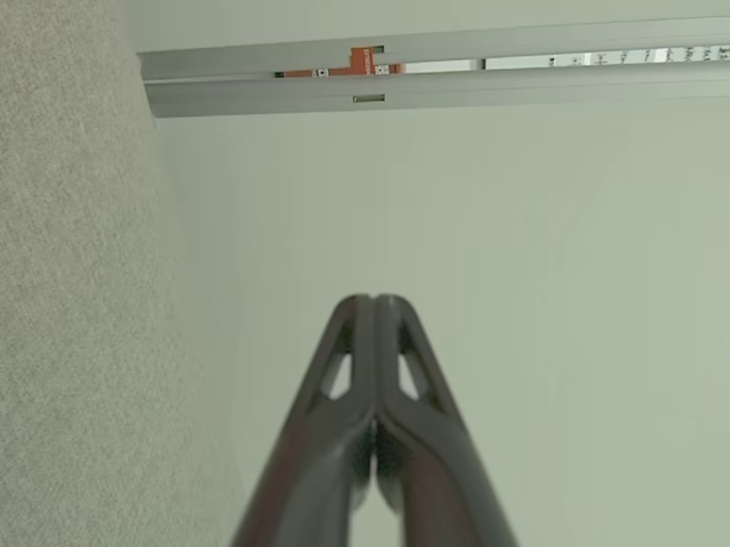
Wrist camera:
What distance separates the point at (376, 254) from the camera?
Approximately 82.2 cm.
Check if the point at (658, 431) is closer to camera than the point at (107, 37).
Nope.
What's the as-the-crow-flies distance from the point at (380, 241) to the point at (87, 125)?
Approximately 53.4 cm.
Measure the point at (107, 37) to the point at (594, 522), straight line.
Approximately 106.8 cm.
